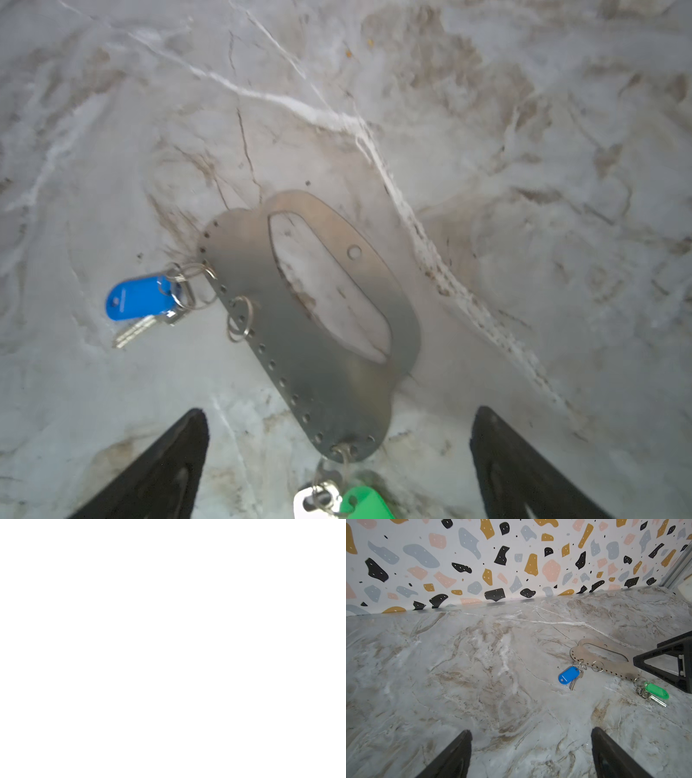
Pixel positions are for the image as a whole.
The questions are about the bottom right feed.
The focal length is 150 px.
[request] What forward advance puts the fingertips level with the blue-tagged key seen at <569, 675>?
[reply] 18.2 centimetres
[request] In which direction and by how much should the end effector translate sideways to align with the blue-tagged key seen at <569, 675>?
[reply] Right: 8.2 centimetres
